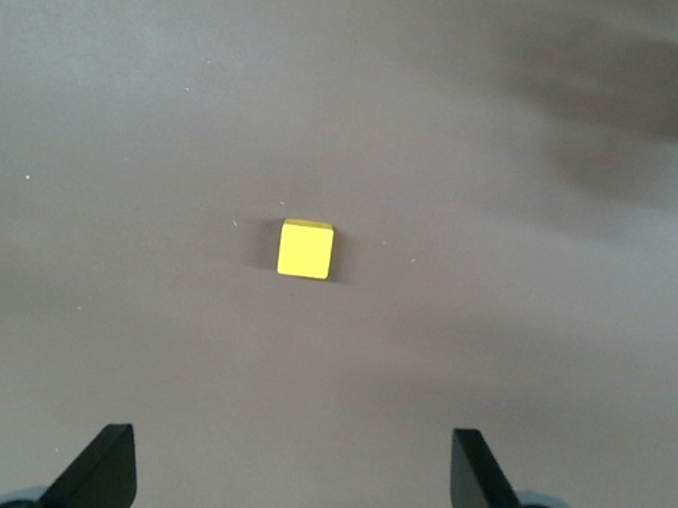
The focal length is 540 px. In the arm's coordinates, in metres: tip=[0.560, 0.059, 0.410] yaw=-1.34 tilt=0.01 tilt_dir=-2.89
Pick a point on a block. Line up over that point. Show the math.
Block: pixel (307, 242)
Where the gripper would land: (319, 258)
Error right in the image ≈ -0.010 m
Error up in the image ≈ 0.017 m
Image right, in the arm's axes = (cos(yaw), sin(yaw)) = (cos(-1.34), sin(-1.34)) = (0.229, -0.973)
Image up, in the arm's axes = (-sin(yaw), cos(yaw)) = (0.973, 0.229)
Move = error right × image right + error up × image up = -0.010 × (0.229, -0.973) + 0.017 × (0.973, 0.229) = (0.014, 0.014) m
Goal = tip + move = (0.560, 0.059) + (0.014, 0.014) = (0.574, 0.073) m
Distance to move = √(0.014² + 0.014²) = 0.01980 m
Lined up before the move (within 0.02 m)? 0.01980 < 0.02, so yes
